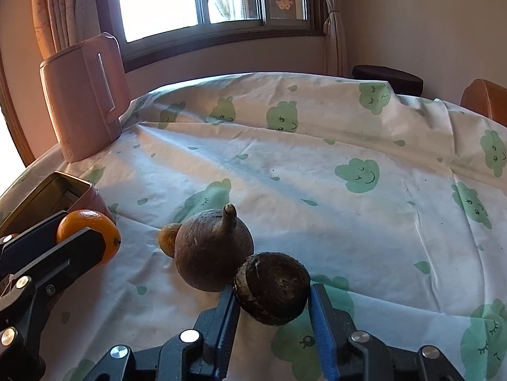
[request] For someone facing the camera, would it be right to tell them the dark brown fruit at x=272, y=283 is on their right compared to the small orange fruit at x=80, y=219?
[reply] no
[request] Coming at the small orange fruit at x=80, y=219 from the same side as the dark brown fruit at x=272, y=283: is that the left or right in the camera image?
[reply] right
